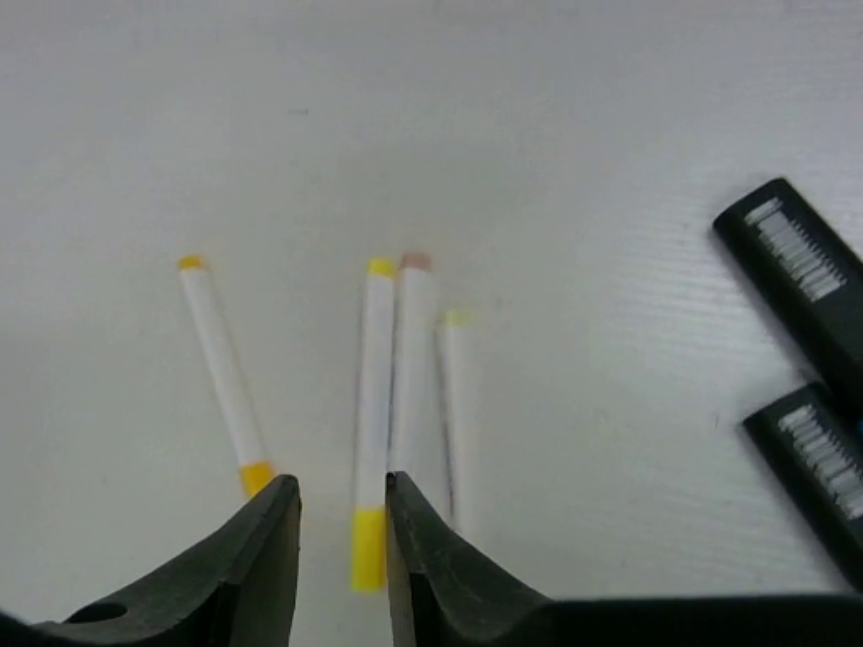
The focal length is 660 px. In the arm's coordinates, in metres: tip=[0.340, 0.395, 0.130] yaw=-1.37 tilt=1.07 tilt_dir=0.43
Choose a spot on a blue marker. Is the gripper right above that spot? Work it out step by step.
Blue marker: at (828, 299)
Where the gripper would land: (450, 492)
Gap right in the picture: about 0.116 m
Gap up in the picture: about 0.052 m
Picture right, in the arm's axes = (cos(yaw), sin(yaw)) = (cos(-1.37), sin(-1.37)) = (0.199, -0.980)
Picture up, in the arm's axes = (-sin(yaw), cos(yaw)) = (0.980, 0.199)
Move = gap right * picture right + gap up * picture up = 0.116 * (0.199, -0.980) + 0.052 * (0.980, 0.199) = (0.074, -0.103) m
Target = tip + move = (0.340, 0.395) + (0.074, -0.103) = (0.414, 0.292) m
Length of the move = sqrt(0.074^2 + (-0.103)^2) = 0.127 m
Lined up (within 0.02 m)? 0.127 >= 0.02, so no
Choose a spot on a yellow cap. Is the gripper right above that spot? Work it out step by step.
Yellow cap: at (370, 521)
Where the gripper would land: (450, 492)
Gap right in the picture: about -0.030 m
Gap up in the picture: about -0.010 m
Picture right, in the arm's axes = (cos(yaw), sin(yaw)) = (cos(-1.37), sin(-1.37)) = (0.199, -0.980)
Picture up, in the arm's axes = (-sin(yaw), cos(yaw)) = (0.980, 0.199)
Move = gap right * picture right + gap up * picture up = -0.030 * (0.199, -0.980) + (-0.010) * (0.980, 0.199) = (-0.016, 0.027) m
Target = tip + move = (0.340, 0.395) + (-0.016, 0.027) = (0.324, 0.422) m
Length of the move = sqrt((-0.016)^2 + 0.027^2) = 0.031 m
Lined up (within 0.02 m)? 0.031 >= 0.02, so no
